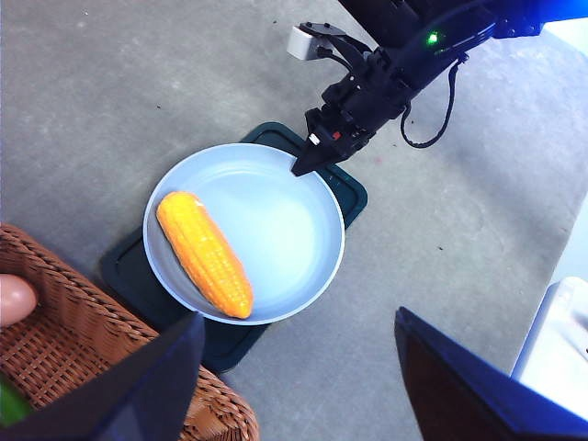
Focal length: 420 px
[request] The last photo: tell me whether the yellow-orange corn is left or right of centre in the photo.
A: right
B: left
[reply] B
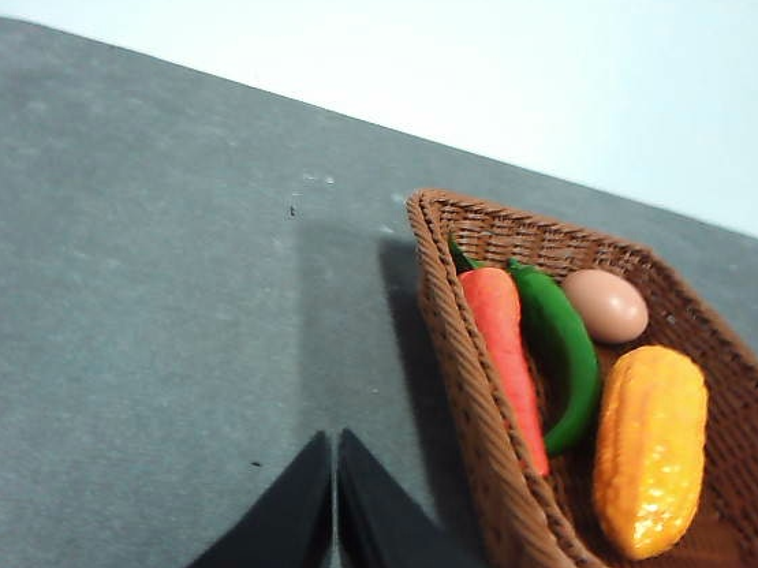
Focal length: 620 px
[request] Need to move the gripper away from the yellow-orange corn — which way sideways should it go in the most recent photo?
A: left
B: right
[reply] A
